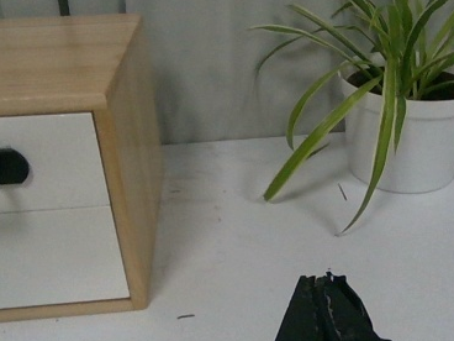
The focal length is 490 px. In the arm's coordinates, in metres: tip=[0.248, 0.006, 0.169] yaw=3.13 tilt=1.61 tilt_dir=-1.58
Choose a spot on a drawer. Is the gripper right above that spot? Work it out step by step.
Drawer: pixel (58, 143)
Where the gripper would land: below the picture
Error right in the picture ≈ -0.152 m
Error up in the picture ≈ 0.243 m
Picture right, in the arm's axes = (cos(yaw), sin(yaw)) = (cos(3.13), sin(3.13)) = (-1.000, 0.012)
Picture up, in the arm's axes = (-sin(yaw), cos(yaw)) = (-0.012, -1.000)
Move = error right × picture right + error up × picture up = -0.152 × (-1.000, 0.012) + 0.243 × (-0.012, -1.000) = (0.149, -0.245) m
Target = tip + move = (0.248, 0.006) + (0.149, -0.245) = (0.397, -0.239) m
Length of the move = √(0.149² + (-0.245)²) = 0.287 m
Lined up (within 0.02 m)? 0.287 ≥ 0.02, so no
